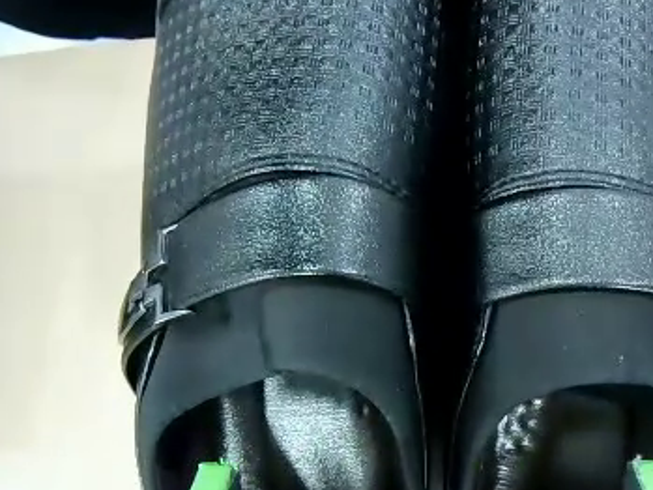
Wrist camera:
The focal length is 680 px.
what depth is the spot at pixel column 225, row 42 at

0.144 meters

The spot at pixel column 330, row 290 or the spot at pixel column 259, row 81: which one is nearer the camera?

The spot at pixel column 330, row 290

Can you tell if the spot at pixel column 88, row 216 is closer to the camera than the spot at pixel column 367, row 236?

No

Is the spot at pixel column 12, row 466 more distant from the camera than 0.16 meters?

Yes

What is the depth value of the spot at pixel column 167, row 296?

0.122 meters

